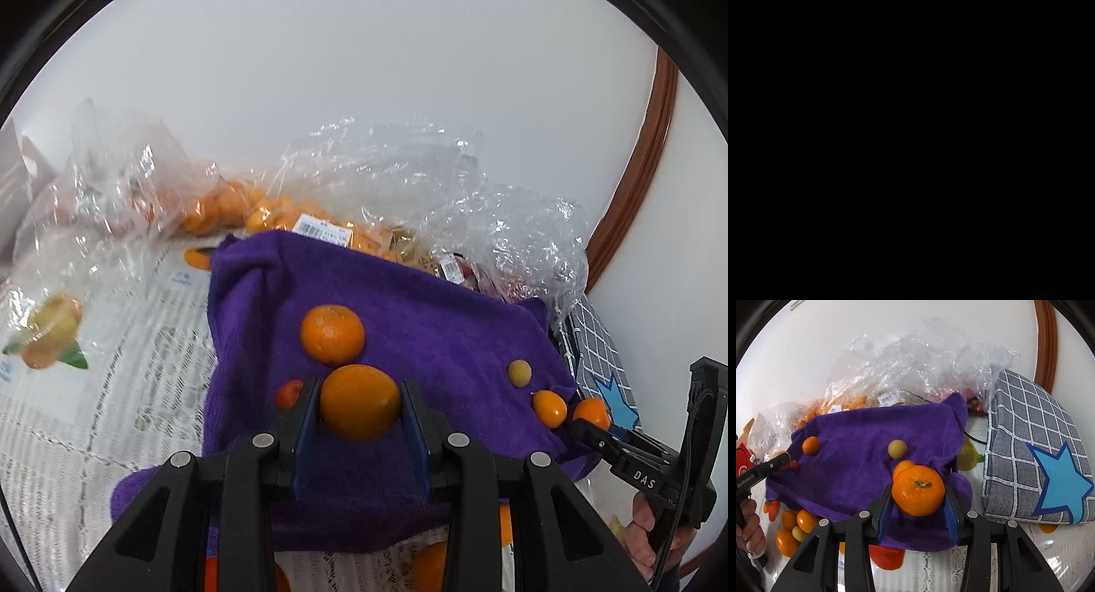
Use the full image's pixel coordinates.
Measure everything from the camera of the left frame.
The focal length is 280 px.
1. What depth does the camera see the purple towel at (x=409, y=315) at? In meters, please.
0.263m
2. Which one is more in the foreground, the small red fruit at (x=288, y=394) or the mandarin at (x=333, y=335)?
the small red fruit
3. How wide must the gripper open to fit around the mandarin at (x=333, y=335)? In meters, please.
0.041m
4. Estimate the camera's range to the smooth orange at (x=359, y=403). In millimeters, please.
107mm
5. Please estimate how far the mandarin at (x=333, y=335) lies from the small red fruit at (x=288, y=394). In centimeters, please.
4.8cm
